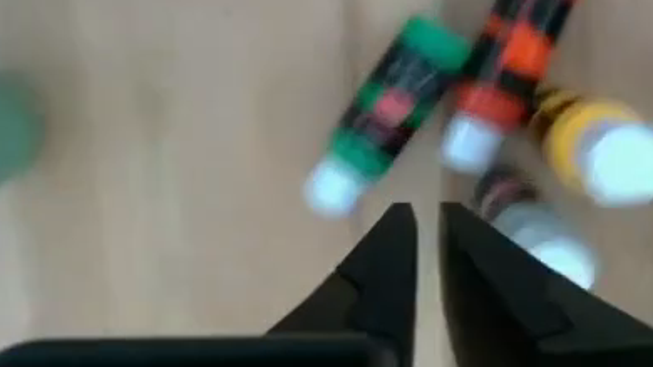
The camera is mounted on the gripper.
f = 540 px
What's the left-right separation from the fingertips to the white cap at (473, 136)? Roughly is fine. Answer in a sentence.
=> The arm's lateral step to align the jaws with the white cap at (473, 136) is 3 centimeters to the right.
What's the left-right separation from the fingertips to the orange-and-black paint bottle at (506, 67)? Roughly is fine. Answer in a sentence.
=> The arm's lateral step to align the jaws with the orange-and-black paint bottle at (506, 67) is 5 centimeters to the right.
How much approach distance remains between the fingertips and the orange-and-black paint bottle at (506, 67)? Roughly is fine. Answer in a sentence.
=> Along the tool axis, the orange-and-black paint bottle at (506, 67) sits beyond the tool tip by 13 centimeters.
Tell me how much farther the gripper must advance to line up with the white cap at (473, 136). Roughly is fine. Answer in a sentence.
=> The remaining forward travel before the fingers are even with the white cap at (473, 136) is 13 centimeters.
how far in front of the tool tip is the green paint bottle at (409, 81), along the approach
Roughly is fine. Answer in a sentence.
=> Only counting the approach direction, the green paint bottle at (409, 81) is forward of the fingertip plane by 13 centimeters.
Would the tool's pointing direction hit within 2.1 centimeters of the green paint bottle at (409, 81)?
=> Yes.
